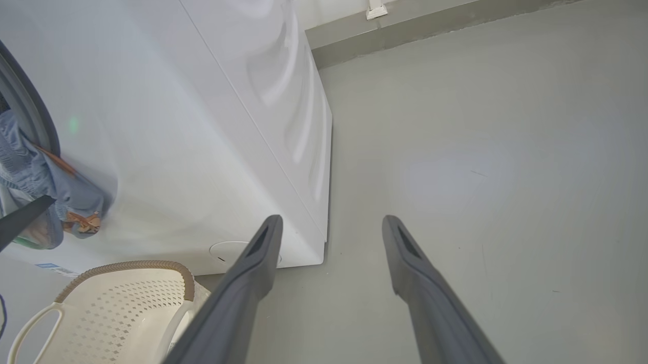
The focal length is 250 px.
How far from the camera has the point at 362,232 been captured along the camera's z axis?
0.419m

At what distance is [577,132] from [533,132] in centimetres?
6.2

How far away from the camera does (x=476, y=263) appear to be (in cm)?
33.5

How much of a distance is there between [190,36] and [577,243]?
0.476 meters

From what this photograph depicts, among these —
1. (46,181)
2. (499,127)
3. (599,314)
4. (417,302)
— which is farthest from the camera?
(499,127)

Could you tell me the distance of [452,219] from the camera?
380 millimetres

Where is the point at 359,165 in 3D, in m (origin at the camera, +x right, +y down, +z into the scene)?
(0.072, -0.033, 0.505)

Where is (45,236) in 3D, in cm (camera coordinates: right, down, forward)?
(-30.0, 5.9, 25.4)

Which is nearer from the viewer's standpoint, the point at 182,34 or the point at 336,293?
the point at 182,34

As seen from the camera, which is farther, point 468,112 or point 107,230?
point 468,112

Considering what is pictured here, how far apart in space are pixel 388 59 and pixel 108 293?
827 mm

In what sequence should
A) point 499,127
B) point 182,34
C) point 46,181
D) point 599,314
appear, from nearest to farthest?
point 182,34
point 46,181
point 599,314
point 499,127

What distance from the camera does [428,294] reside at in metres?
0.067

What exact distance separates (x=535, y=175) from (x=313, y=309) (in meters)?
0.396

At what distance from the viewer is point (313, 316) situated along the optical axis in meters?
0.369

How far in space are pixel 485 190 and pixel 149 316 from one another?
62.0 cm

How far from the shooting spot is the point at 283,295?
15.90 inches

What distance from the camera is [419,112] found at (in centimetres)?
54.0

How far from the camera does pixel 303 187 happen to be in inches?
13.41

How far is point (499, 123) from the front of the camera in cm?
45.3

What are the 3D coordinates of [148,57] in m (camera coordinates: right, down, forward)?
(-0.105, -0.075, 0.146)

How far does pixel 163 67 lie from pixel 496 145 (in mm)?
486

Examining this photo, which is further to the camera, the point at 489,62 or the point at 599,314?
the point at 489,62
